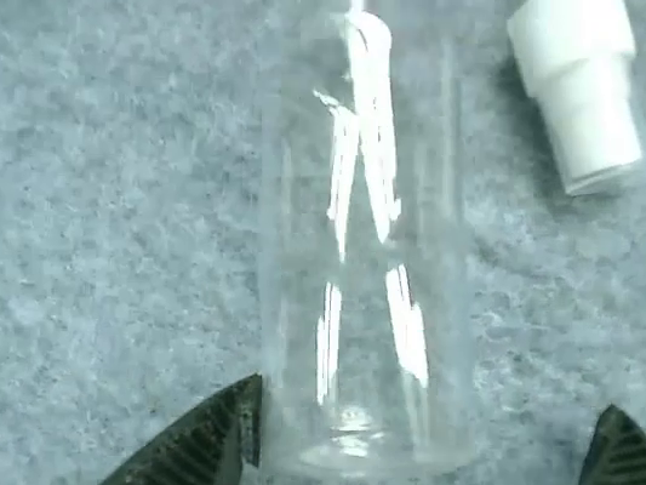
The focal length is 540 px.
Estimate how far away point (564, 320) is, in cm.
12.3
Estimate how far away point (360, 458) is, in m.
0.127
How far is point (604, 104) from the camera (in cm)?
11.0
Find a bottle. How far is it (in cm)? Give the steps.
Location: (369, 363)
Edge pixels: (262, 239), (465, 238)
Size in the image = √((465 − 262)² + (239 − 238)²) = 203 px
Real size ≈ 4.9 cm
Depth = focal length × real size ÷ size in the image = 540 × 4.9 ÷ 203 = 13.0 cm
